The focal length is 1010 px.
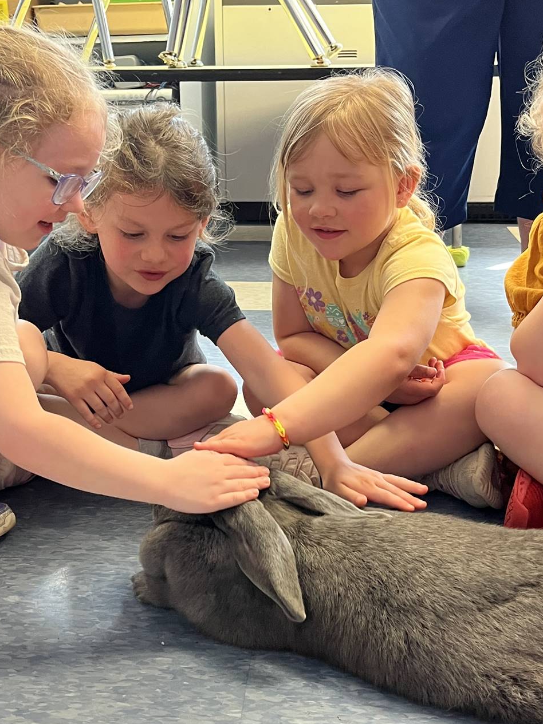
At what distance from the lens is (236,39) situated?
4.08 meters

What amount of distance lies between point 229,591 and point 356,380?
0.37 meters

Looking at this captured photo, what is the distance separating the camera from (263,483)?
3.59 feet

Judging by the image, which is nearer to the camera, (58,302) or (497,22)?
(58,302)

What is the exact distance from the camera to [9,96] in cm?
119

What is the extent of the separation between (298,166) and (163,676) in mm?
741

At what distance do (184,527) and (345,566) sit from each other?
0.66 feet

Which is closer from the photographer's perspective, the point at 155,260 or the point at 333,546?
the point at 333,546

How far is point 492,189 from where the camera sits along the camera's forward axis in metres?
4.09

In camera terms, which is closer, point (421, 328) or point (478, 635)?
point (478, 635)

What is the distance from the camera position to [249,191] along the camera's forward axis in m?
4.20

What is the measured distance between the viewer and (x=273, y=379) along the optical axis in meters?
1.50

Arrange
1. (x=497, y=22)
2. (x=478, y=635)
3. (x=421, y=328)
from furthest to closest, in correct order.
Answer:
(x=497, y=22), (x=421, y=328), (x=478, y=635)

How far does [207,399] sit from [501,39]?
99 centimetres

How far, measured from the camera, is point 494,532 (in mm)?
1075

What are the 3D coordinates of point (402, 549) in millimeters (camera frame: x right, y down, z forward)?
(132, 189, 1023)

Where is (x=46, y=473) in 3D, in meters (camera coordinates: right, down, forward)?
(-0.25, 0.12, 1.12)

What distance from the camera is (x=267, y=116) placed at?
415 cm

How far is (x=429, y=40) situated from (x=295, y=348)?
73 centimetres

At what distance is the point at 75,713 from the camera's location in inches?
38.0

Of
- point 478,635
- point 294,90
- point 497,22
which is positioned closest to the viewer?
point 478,635

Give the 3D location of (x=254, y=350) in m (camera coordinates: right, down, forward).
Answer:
(-0.03, -0.02, 1.53)

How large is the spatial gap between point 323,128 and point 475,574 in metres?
0.70
